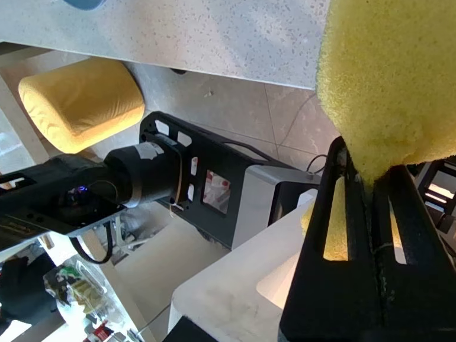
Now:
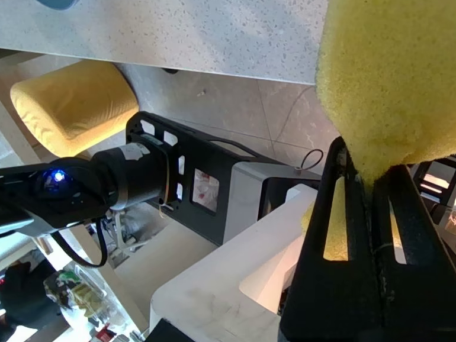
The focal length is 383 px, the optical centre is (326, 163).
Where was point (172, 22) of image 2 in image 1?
[196, 26]
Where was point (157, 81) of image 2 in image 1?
[165, 81]
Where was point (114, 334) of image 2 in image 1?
[111, 332]
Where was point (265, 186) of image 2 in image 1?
[277, 189]
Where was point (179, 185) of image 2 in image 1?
[190, 186]
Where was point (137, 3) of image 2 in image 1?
[162, 6]
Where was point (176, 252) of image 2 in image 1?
[176, 252]
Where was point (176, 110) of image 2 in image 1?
[182, 111]
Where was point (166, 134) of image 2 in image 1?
[180, 135]
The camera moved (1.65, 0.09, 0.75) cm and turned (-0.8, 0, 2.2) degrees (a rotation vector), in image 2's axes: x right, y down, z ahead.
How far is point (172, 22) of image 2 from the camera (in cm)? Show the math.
Match in image 1: (196, 26)
Lens distortion: small
Without the rotation = (196, 26) rotated by (0.8, 0, -2.2) degrees = (190, 25)
Shift in x = 190 - 172 = 18 px
Pixels from centre = 190 - 326 = -136 px
Depth = (focal length * move right - pixels from centre * move ahead) / shift = (383 * 1.65 - (-136) * 0.75) / 18 = (631.95 - (-102)) / 18 = 733.95 / 18 = 40.8 cm
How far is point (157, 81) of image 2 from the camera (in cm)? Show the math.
Match in image 1: (165, 81)
Lens distortion: small
Without the rotation = (165, 81) rotated by (0.8, 0, -2.2) degrees = (161, 82)
Shift in x = 161 - 157 = 4 px, too small to triangulate
Depth ≈ 196.6 cm
